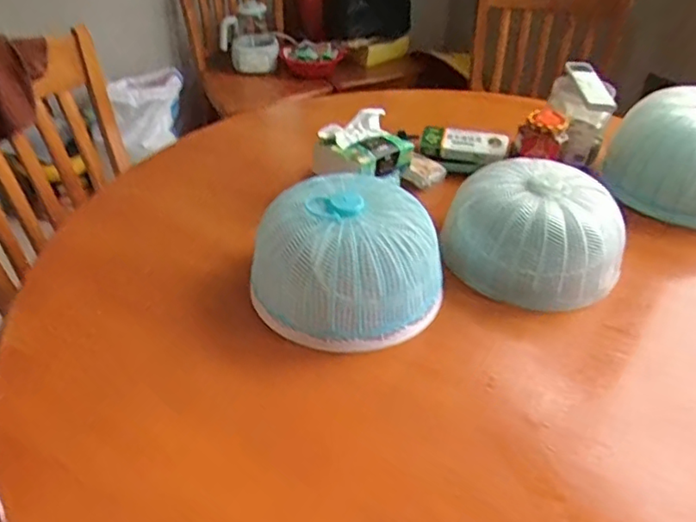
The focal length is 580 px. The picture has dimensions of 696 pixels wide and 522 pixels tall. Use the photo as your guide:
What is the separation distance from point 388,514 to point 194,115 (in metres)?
1.867

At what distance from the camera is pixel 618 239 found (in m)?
0.730

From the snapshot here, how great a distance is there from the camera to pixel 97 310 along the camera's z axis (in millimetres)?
738

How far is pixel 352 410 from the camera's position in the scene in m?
0.612

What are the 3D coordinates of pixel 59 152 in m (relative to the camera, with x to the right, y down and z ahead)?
(-0.571, -0.214, 1.156)

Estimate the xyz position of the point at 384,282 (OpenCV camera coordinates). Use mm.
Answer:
(42, 25, 667)

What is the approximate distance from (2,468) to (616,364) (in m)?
0.668

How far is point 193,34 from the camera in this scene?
2008 mm

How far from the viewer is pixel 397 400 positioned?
627 mm

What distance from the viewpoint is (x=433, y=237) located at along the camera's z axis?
27.77 inches

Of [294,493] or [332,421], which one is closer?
[294,493]

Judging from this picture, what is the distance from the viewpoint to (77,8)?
2.008 metres

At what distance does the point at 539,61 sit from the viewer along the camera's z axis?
152.1cm

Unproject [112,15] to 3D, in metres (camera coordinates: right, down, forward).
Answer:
(-0.807, -0.840, 2.001)

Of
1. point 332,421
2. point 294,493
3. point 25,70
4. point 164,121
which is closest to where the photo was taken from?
point 294,493

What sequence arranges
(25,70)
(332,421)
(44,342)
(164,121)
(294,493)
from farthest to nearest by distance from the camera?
(164,121) > (25,70) > (44,342) > (332,421) > (294,493)

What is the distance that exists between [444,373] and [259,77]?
64.97 inches

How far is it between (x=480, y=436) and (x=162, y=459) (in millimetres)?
320

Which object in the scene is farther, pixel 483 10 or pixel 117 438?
pixel 483 10

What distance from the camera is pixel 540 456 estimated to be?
593mm

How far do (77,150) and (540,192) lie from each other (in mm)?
920

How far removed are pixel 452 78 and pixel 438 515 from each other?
71.94 inches

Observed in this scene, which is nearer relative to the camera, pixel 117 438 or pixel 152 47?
pixel 117 438
